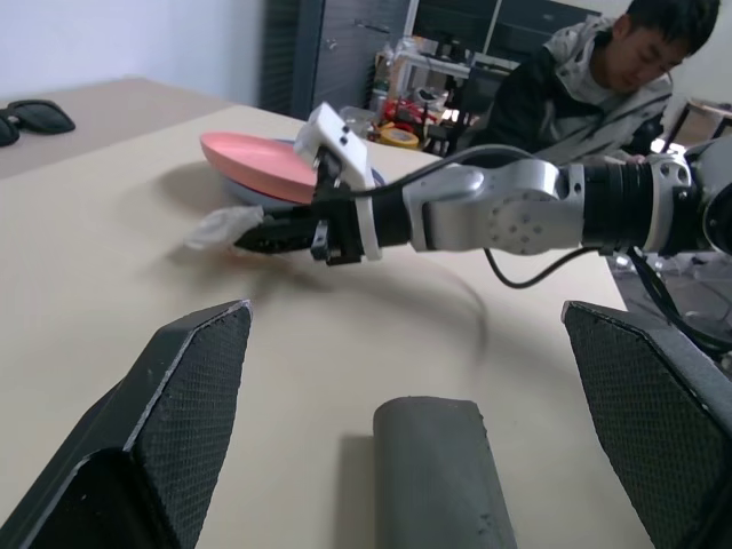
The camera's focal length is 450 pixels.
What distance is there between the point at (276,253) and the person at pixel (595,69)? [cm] My estimate is 103.5 centimeters.
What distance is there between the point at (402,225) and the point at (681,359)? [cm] My estimate is 26.5 centimeters.
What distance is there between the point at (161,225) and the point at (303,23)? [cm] My estimate is 89.0 centimeters.
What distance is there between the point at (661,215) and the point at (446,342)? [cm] My estimate is 16.2 centimeters.
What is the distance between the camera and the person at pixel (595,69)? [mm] Roughly 1045 millimeters from the viewpoint.
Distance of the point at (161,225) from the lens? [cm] Depth: 38.7 centimeters.
